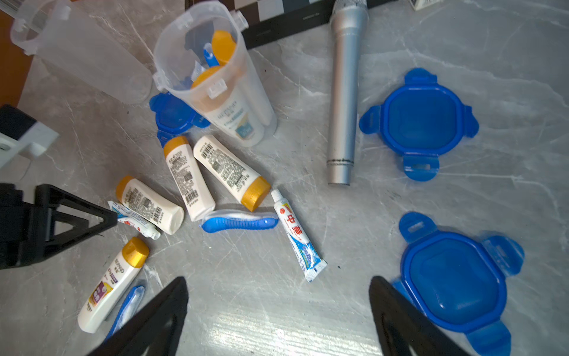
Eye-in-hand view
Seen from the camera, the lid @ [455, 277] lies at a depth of 0.198 m.
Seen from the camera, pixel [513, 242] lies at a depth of 0.193 m.
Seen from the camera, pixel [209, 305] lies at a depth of 0.257 m.
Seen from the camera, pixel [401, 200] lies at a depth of 0.228 m.
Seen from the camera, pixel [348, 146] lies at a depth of 0.227 m.
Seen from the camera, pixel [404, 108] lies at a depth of 0.234 m.
